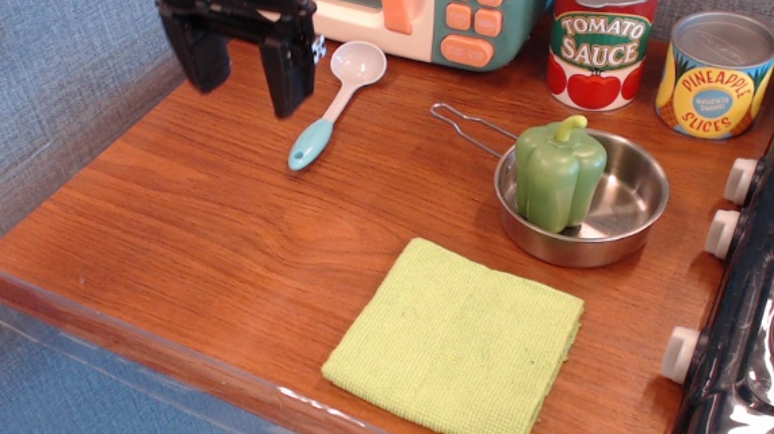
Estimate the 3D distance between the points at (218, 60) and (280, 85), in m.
0.06
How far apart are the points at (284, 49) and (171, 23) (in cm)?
7.3
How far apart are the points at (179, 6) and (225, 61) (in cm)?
4.7
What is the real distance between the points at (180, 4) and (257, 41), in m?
0.05
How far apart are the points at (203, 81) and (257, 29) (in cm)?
6.0
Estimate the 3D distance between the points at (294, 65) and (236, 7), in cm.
3.9
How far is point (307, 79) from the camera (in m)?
0.44
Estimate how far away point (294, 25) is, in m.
0.40
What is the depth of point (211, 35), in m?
0.45
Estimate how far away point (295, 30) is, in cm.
40.1
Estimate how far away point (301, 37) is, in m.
0.41
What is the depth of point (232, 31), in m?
0.42
